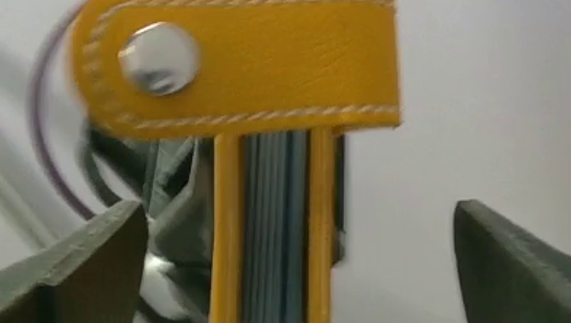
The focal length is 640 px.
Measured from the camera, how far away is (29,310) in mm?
88

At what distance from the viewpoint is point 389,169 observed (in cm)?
74.5

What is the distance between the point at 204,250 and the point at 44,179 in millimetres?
641

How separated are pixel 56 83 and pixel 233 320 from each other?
715mm

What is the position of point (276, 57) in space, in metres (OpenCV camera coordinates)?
(-0.001, -0.016, 0.100)

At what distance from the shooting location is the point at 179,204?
197mm

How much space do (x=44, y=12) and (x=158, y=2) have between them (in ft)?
2.340

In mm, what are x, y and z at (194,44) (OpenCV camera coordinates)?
(-14, -18, 97)

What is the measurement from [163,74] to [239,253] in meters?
0.032

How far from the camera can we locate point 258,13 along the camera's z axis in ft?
0.327

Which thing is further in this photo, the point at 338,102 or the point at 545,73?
the point at 545,73

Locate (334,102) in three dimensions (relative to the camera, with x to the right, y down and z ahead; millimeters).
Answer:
(8, -9, 101)

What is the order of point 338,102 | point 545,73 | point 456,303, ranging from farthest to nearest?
point 456,303, point 545,73, point 338,102

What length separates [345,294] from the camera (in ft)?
2.587

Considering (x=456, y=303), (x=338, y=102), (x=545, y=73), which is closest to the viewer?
(x=338, y=102)

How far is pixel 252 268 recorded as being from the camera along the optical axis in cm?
10.8

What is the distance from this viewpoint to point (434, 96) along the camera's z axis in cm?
72.1

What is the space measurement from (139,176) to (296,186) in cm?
22.0

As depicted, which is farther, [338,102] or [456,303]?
[456,303]

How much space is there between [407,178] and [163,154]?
54.7 cm

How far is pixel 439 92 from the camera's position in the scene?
71.9cm

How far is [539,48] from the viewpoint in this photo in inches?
27.51
